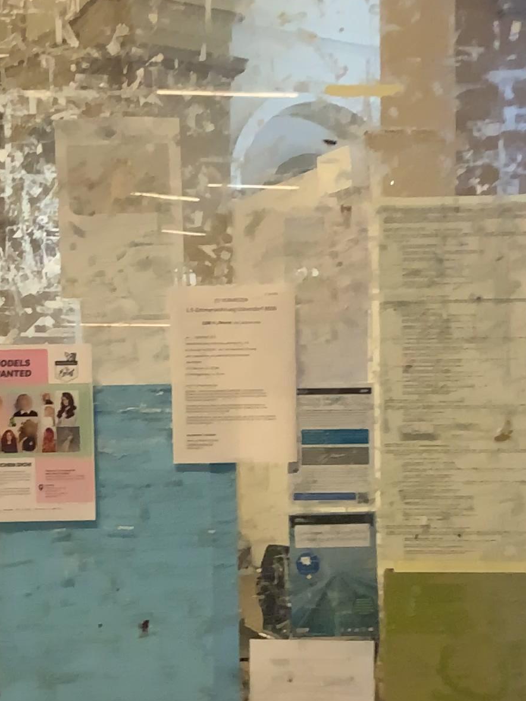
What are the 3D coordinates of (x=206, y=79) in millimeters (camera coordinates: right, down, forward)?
(-95, -455, 1614)

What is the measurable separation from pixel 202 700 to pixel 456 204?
0.95 metres

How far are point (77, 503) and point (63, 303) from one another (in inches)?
13.4

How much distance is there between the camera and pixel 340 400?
62.6 inches

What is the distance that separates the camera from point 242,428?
5.16 ft

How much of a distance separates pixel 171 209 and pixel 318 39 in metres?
0.38

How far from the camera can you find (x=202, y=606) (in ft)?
5.27

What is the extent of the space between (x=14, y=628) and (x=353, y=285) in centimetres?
83

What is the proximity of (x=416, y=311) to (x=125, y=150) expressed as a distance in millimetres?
561

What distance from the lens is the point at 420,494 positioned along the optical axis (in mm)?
1591

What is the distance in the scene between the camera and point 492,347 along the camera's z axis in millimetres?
1590

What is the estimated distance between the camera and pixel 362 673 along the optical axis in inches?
62.4

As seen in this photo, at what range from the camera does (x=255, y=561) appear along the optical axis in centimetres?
160

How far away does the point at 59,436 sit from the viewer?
159 centimetres

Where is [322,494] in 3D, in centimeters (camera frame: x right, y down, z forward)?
(10, 24, 159)

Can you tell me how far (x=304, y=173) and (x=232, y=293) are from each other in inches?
9.4

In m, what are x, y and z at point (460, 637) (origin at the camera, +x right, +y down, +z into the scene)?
(0.34, 0.49, 1.58)

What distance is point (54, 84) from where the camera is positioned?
162cm
